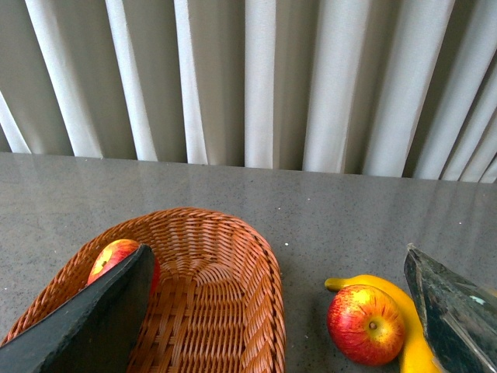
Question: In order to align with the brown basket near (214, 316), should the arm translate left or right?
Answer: Left.

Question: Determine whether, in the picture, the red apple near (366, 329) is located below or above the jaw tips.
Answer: Below.

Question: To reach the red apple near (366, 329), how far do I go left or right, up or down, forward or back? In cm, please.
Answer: Right: 10.4 centimeters, down: 19.1 centimeters and forward: 10.8 centimeters.

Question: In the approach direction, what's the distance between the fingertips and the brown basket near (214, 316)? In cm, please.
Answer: 15.1 centimeters.

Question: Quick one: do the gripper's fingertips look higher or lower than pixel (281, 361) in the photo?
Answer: Higher.

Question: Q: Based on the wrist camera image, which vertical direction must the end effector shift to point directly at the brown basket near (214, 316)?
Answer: Down.

